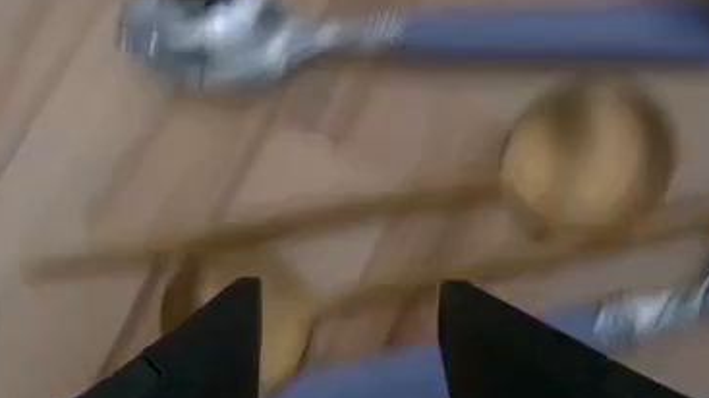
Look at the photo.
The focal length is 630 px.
Q1. Imagine arms parked at each side of the frame. Which arm, right or left, would need to stretch more to reach the slim handle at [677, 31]?
A) left
B) right
A1. A) left

Q2. Hit the slim handle sideways toward the farthest side edge of the frame. Which way is that, left or right?
A) left
B) right
A2. A) left

